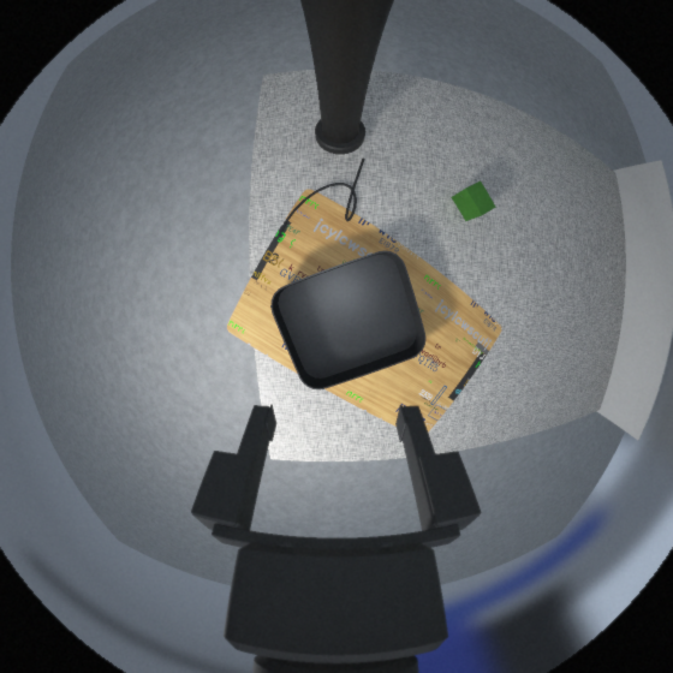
The point at x=339, y=158 and the block at x=474, y=201 sit about 244 millimetres from each other.
The point at x=166, y=287 and the tray at x=350, y=320 sit about 1336 millimetres from each other.
The point at x=398, y=356 and the point at x=328, y=488 sit about 1581 millimetres from each other.
The point at x=191, y=250 and the point at x=465, y=248 sit about 1350 millimetres from each other.
The point at x=191, y=250 sits 1171 millimetres from the camera.
The estimated depth of the tray at x=350, y=320 from the camera is 426 millimetres.
